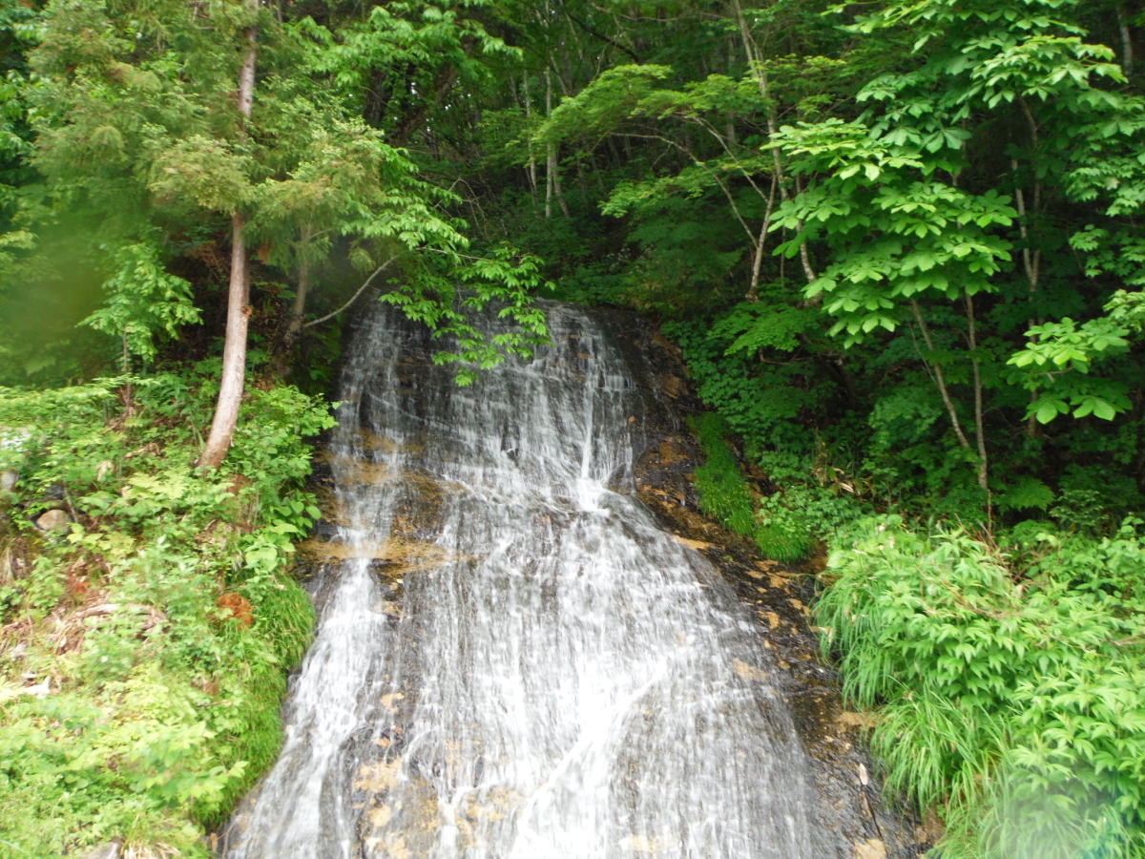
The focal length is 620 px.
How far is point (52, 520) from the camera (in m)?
5.104
